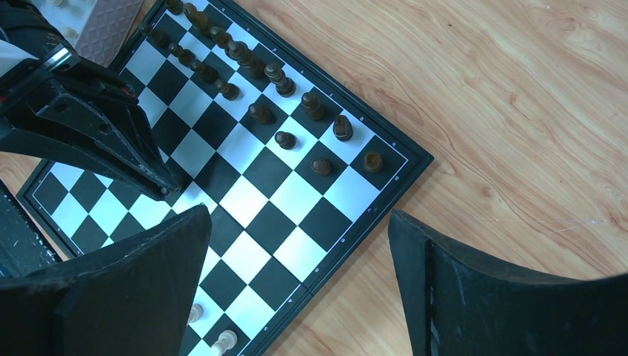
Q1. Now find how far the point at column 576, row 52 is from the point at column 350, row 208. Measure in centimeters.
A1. 23.2 centimeters.

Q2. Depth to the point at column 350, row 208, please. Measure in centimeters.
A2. 27.8 centimeters.

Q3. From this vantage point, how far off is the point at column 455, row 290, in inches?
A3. 3.1 inches.

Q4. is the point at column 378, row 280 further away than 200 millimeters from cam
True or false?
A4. True.

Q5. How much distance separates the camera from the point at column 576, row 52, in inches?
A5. 10.5 inches.

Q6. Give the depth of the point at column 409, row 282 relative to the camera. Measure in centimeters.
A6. 11.6 centimeters.

